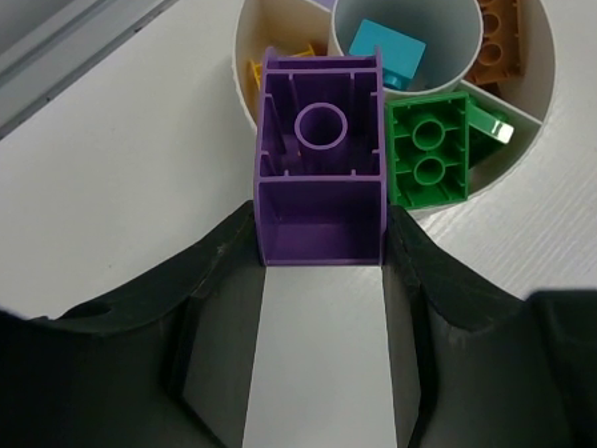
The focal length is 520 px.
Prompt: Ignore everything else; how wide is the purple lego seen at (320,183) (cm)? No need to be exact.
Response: About 3 centimetres.

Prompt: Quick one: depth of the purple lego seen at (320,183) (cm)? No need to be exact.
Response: Estimated at 13 centimetres.

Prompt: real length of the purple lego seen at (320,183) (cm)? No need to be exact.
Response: Around 6 centimetres long.

